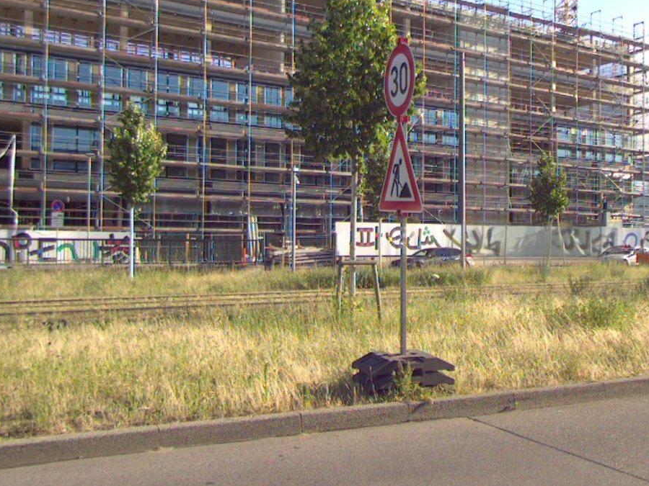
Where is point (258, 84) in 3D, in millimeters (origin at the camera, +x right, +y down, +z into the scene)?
(-4456, -10499, 48921)

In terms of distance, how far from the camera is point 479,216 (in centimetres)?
5896

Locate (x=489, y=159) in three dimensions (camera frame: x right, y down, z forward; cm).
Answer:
(1411, -685, 5946)

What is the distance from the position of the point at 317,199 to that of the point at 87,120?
1582 cm

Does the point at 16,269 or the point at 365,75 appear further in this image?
the point at 16,269

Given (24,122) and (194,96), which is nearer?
(24,122)

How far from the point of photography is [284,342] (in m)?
8.61

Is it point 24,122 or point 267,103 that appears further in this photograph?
point 267,103

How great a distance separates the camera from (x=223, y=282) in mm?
22111

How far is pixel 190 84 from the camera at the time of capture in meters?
44.9

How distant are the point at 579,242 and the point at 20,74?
40.4m

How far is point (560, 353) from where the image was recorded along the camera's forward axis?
24.1ft

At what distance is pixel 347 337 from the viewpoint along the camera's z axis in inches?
343

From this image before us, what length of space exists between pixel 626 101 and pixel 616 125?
8.48ft

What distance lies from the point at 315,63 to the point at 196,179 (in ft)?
121

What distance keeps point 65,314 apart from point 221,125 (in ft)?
115

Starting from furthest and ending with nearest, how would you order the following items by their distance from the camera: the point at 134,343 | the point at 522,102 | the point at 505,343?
1. the point at 522,102
2. the point at 134,343
3. the point at 505,343

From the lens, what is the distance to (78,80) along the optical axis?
41790mm

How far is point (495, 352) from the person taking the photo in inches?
301

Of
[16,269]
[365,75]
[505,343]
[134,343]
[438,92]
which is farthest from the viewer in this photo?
[438,92]

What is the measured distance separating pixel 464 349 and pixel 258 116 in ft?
141

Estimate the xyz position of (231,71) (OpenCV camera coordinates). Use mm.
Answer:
(-6102, -10974, 47304)

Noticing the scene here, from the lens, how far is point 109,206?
140ft
